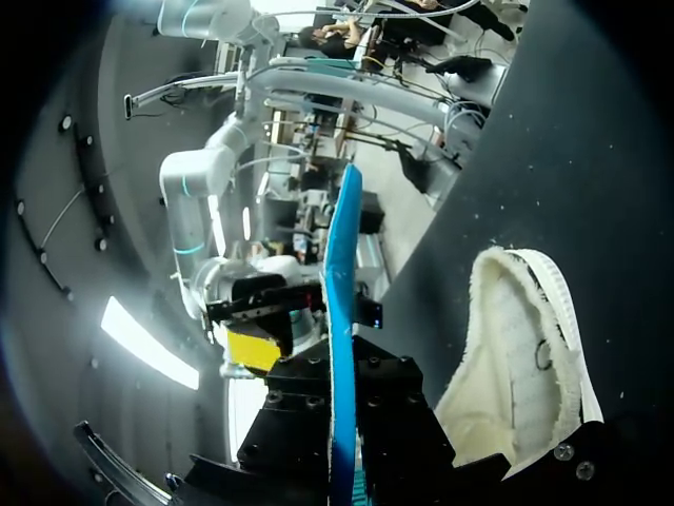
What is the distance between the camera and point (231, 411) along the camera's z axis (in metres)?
4.318

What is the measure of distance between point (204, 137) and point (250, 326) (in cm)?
509.5

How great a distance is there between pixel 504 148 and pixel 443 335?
23.5 centimetres

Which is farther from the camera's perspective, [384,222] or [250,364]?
[384,222]

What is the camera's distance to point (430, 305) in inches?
11.57

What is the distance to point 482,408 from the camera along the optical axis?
10.7 cm

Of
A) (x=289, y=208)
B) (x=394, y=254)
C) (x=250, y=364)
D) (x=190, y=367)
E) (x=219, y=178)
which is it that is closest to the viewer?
(x=250, y=364)

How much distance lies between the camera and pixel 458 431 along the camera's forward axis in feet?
0.320

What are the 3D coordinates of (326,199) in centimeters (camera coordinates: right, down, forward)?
(-21.9, -67.0, 235.4)

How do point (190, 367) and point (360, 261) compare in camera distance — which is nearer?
point (360, 261)

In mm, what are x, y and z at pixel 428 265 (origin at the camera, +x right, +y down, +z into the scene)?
(117, 5, 308)

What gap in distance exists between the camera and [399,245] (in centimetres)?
192.8

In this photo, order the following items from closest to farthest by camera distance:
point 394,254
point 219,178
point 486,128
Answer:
point 486,128, point 219,178, point 394,254

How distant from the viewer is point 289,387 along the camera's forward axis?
3.08 inches

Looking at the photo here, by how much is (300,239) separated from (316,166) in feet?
8.085

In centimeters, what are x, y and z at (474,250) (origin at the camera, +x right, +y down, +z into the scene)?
(14.2, -1.2, 22.0)

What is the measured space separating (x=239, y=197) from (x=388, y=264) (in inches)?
174.83

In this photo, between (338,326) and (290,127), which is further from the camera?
(290,127)

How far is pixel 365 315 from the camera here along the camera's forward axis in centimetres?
18.5

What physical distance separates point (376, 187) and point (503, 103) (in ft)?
8.206

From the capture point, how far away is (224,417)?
4.295m

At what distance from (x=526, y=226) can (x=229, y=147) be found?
0.678m

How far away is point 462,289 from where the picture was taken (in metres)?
0.234
